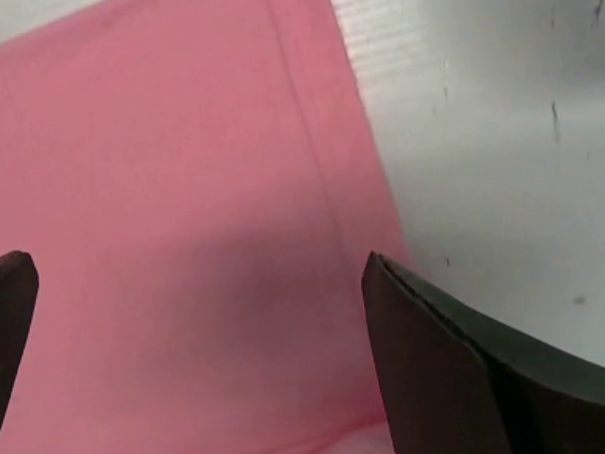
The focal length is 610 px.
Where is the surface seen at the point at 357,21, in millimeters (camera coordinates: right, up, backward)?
(20, 78, -234)

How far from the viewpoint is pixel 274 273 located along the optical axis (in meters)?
0.251

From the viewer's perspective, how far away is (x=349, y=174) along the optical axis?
0.244m

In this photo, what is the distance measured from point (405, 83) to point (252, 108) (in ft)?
0.194

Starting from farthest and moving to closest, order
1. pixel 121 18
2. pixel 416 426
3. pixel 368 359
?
pixel 368 359 → pixel 121 18 → pixel 416 426

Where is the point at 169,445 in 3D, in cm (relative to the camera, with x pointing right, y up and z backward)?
(-5.8, -9.5, -26.5)

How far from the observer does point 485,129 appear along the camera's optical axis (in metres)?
0.240

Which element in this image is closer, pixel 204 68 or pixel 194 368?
pixel 204 68

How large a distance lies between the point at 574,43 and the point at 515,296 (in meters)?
0.097

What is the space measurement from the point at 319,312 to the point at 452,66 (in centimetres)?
10.8

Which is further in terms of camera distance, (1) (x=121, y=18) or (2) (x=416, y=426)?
(1) (x=121, y=18)

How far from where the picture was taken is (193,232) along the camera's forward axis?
249 millimetres

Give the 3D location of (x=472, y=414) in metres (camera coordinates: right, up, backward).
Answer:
(0.024, -0.027, -0.092)

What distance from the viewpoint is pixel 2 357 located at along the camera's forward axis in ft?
0.403

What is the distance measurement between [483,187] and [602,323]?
7.0 cm

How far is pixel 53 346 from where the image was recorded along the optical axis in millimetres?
259

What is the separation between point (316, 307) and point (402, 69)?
3.91 inches

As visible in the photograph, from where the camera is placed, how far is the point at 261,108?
0.240m

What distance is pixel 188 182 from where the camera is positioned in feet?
0.805

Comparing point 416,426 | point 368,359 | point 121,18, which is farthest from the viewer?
point 368,359

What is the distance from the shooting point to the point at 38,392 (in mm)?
263

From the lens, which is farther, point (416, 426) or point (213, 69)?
point (213, 69)

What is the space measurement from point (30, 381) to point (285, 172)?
0.480 ft
